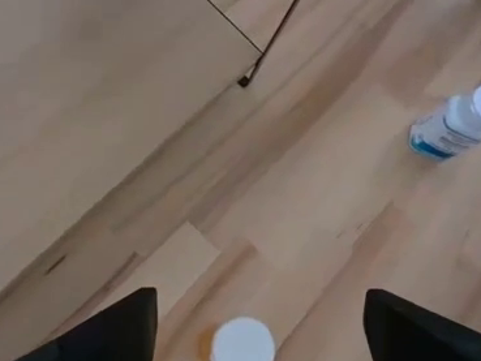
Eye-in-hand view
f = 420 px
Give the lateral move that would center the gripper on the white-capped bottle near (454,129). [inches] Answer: Looks like 8.1in to the right.
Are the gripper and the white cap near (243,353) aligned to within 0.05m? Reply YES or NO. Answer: NO.
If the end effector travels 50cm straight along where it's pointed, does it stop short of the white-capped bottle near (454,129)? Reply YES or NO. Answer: NO.
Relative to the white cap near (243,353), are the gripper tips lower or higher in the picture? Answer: The gripper tips are higher in the picture.
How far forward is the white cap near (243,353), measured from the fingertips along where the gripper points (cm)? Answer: 15.0cm more.
